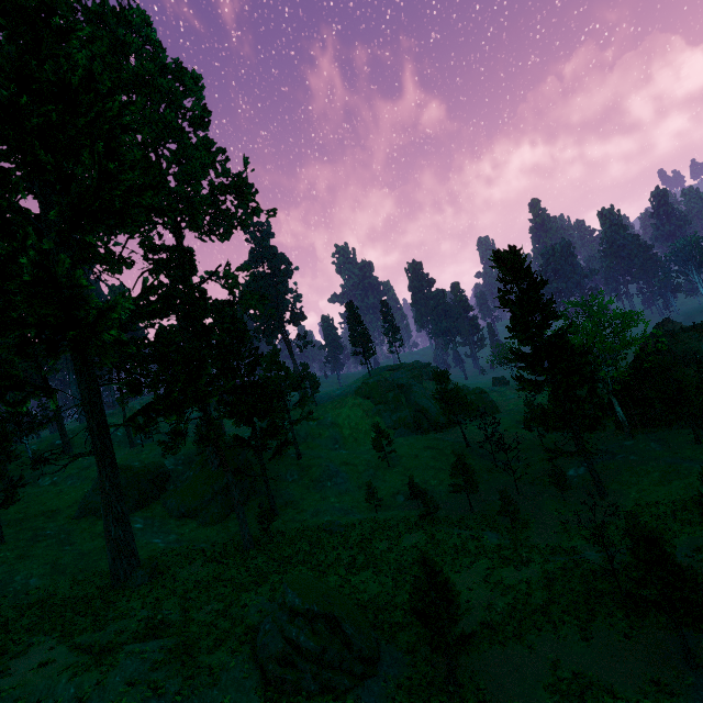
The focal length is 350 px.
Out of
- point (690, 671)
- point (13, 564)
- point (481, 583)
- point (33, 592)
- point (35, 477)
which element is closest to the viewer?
point (690, 671)

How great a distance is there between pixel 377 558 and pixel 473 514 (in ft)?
39.2

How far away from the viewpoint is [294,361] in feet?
252

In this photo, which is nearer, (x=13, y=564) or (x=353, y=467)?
(x=13, y=564)

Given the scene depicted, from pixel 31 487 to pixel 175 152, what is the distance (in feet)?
148

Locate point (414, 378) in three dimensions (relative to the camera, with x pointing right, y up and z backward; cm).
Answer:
(1330, -567, -7400)

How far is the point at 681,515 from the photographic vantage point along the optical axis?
26469 mm

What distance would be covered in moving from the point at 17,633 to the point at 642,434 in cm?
5665

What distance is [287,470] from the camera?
47375 millimetres

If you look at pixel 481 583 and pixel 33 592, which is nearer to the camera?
pixel 481 583

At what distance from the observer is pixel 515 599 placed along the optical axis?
863 inches

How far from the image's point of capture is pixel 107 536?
27062mm

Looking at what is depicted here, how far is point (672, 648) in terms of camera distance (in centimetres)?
1603

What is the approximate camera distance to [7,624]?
72.6ft

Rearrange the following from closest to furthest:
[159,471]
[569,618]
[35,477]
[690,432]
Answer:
[569,618], [690,432], [159,471], [35,477]

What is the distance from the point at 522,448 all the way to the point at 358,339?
35.2 meters

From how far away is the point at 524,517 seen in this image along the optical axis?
3259 cm

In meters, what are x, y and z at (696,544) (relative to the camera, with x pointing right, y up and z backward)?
(23.03, -12.85, -23.44)

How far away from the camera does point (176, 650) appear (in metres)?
17.4

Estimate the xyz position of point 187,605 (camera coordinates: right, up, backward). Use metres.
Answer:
(-10.87, -16.83, -23.27)

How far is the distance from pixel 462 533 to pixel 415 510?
312 inches

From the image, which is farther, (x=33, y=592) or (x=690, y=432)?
(x=690, y=432)

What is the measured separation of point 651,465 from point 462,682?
28318mm
